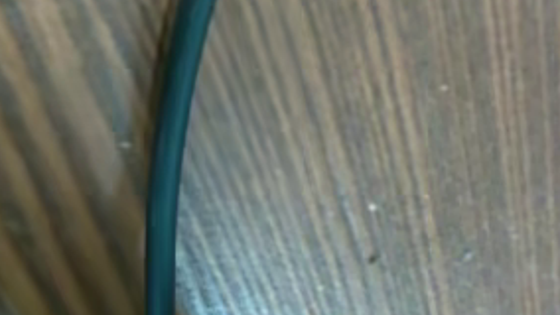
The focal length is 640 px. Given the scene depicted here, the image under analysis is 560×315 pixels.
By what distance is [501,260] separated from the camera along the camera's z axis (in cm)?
12.4

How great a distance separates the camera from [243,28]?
0.08 meters

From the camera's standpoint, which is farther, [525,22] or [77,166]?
[525,22]

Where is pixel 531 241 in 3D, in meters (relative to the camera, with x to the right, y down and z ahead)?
(0.046, 0.016, 0.126)

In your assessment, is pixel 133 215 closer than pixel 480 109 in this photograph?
Yes

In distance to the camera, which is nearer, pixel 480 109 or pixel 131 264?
pixel 131 264

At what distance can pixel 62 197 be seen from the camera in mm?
76

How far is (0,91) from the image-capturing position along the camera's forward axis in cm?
6.8

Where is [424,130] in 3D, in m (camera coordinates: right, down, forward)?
(0.021, -0.004, 0.102)

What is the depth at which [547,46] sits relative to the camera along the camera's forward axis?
0.11 m

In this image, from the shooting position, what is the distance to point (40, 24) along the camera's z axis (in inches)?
2.67

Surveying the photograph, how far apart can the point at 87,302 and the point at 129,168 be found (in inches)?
0.79

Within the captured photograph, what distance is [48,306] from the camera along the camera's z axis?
0.08 meters

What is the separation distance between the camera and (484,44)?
0.334ft

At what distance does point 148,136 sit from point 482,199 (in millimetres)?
62

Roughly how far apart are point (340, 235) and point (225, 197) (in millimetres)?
22

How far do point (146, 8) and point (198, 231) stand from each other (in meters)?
0.03

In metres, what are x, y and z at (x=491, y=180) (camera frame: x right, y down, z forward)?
(0.035, 0.004, 0.114)

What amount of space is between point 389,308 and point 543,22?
52 mm

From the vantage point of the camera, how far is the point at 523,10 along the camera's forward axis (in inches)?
4.06
